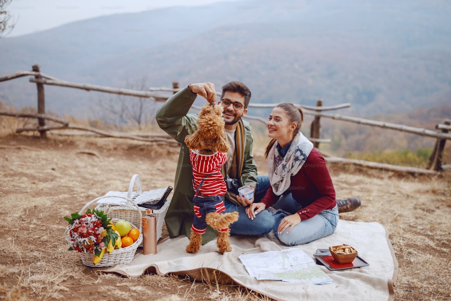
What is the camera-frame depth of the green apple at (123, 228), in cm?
239.5
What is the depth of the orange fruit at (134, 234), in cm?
243.6
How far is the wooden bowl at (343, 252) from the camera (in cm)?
241.6
